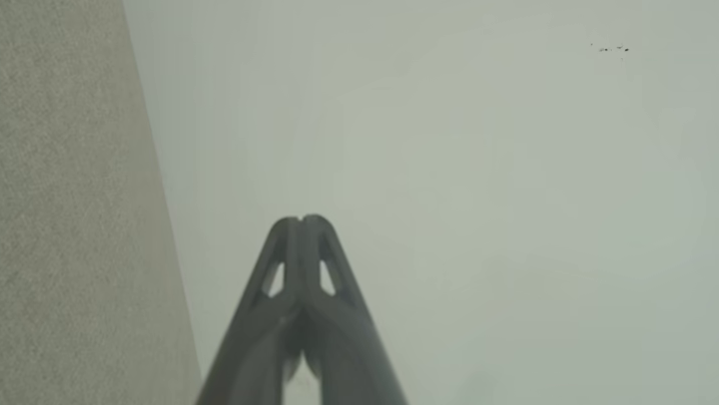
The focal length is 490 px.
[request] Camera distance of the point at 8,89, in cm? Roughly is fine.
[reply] Approx. 20 cm
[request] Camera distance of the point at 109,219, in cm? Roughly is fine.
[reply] Approx. 30 cm
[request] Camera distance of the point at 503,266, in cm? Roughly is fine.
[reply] Approx. 75 cm
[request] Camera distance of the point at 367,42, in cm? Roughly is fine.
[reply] Approx. 57 cm
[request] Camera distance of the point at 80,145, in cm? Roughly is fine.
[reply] Approx. 26 cm
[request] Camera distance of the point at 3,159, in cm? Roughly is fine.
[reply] Approx. 20 cm
